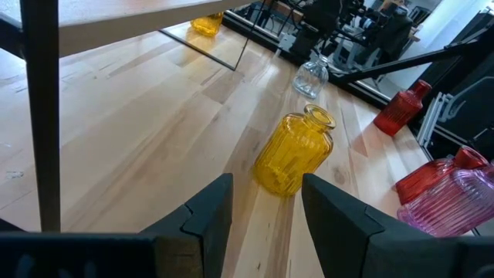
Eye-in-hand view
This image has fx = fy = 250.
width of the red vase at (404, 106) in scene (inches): 2.2
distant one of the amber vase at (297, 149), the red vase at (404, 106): red vase
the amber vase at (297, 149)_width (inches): 2.3
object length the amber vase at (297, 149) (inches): 4.1
